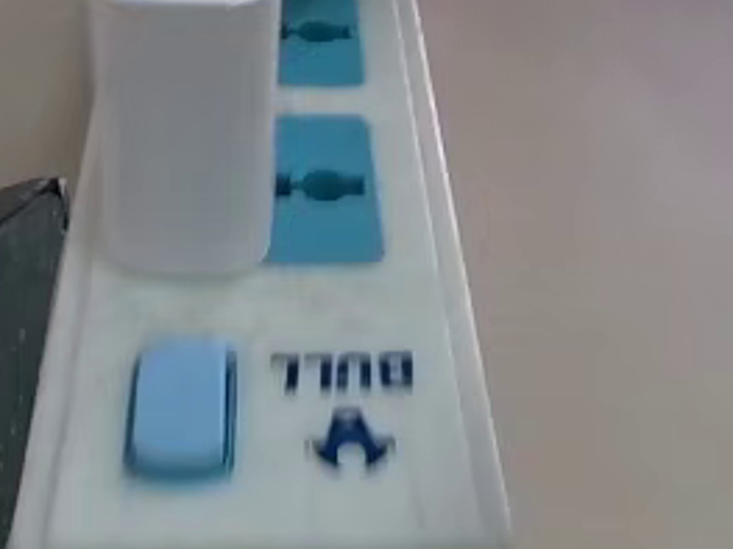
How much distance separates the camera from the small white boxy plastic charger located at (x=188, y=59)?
About 13.0 cm from the camera.
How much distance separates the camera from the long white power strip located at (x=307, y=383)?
About 14.5 cm from the camera.
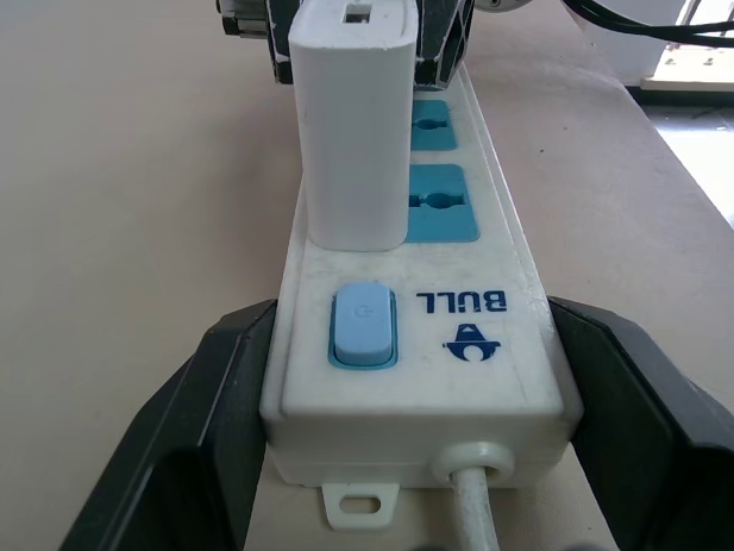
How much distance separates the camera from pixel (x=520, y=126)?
About 22.1 cm from the camera.
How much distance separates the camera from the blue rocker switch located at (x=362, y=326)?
About 9.0 cm from the camera.
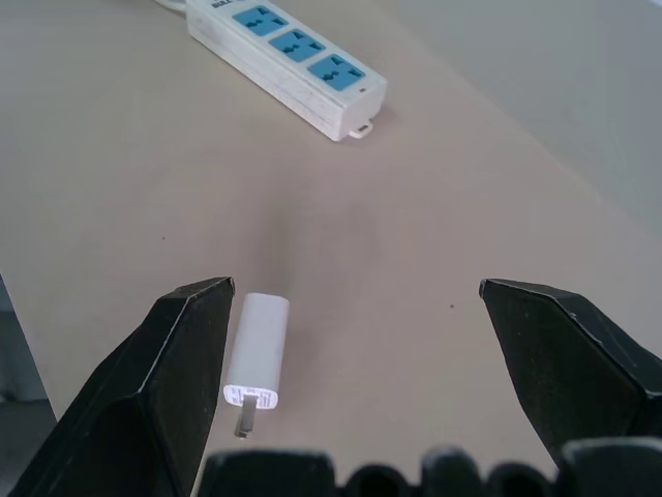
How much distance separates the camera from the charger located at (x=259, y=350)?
About 17.8 cm from the camera.
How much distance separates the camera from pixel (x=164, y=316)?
About 7.0 cm from the camera.
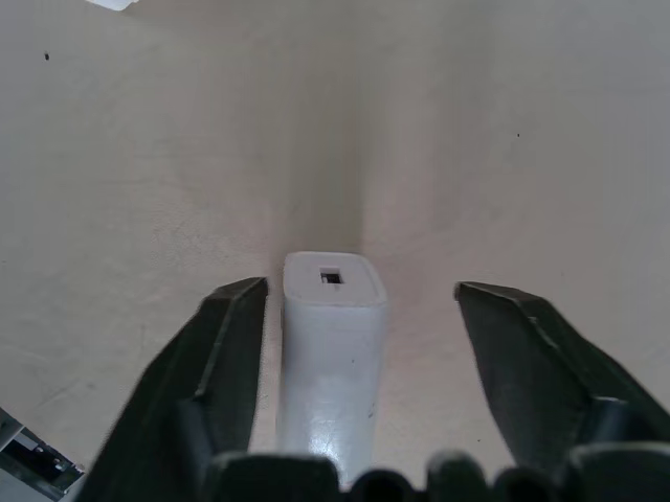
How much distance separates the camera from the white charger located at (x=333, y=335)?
About 8.7 cm from the camera.
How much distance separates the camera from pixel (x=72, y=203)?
About 11.2 cm from the camera.
